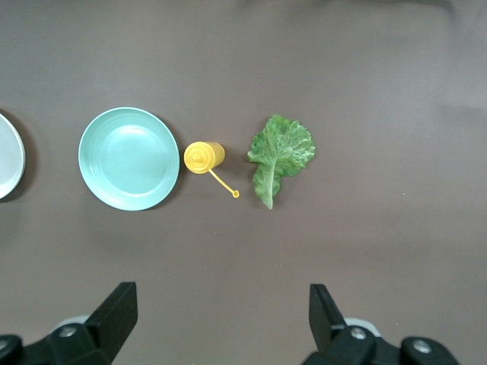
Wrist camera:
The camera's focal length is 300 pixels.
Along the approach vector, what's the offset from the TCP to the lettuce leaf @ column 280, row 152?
about 15.7in
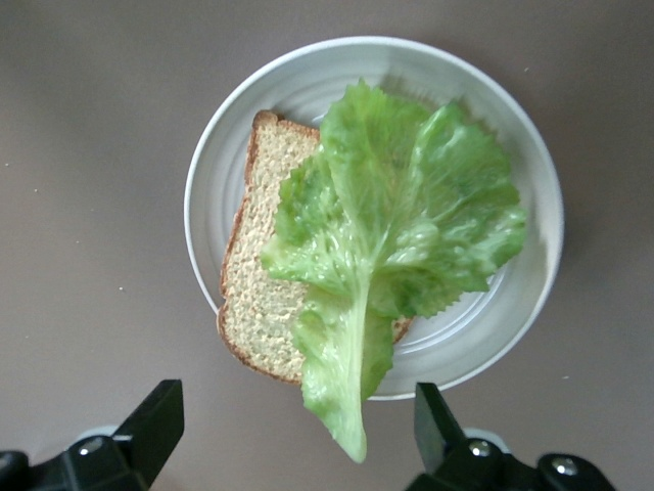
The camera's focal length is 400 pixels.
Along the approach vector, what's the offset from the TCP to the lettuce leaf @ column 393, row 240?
about 1.1in
